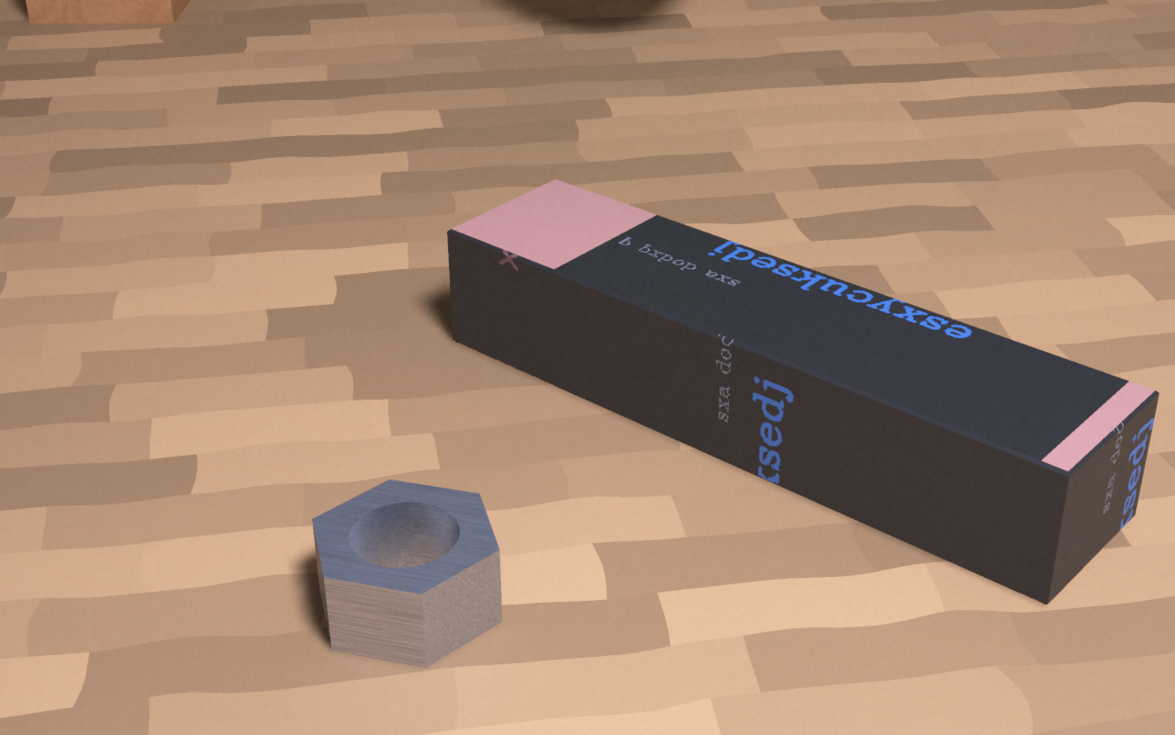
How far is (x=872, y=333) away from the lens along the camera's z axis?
414 millimetres

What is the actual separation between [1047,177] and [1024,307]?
0.100m

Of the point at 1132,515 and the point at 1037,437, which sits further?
the point at 1132,515

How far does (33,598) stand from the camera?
383 millimetres

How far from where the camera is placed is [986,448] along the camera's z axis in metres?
0.372

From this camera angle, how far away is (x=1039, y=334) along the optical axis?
0.487m

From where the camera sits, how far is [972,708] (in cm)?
34.9

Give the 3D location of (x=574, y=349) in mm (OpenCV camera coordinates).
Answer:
(-4, -5, 451)

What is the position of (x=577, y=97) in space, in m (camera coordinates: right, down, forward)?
(-0.004, -0.106, 0.651)

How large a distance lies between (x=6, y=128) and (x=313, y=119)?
115 millimetres

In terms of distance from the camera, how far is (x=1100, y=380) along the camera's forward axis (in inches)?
15.48

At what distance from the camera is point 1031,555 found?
0.375 m

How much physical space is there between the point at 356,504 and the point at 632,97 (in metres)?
0.312

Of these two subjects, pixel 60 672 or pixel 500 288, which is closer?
pixel 60 672

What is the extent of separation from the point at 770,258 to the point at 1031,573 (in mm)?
117

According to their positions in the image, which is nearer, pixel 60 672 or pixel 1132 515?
pixel 60 672

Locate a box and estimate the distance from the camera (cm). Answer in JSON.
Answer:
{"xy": [811, 382], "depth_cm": 39.9}

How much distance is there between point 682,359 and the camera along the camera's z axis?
424 millimetres
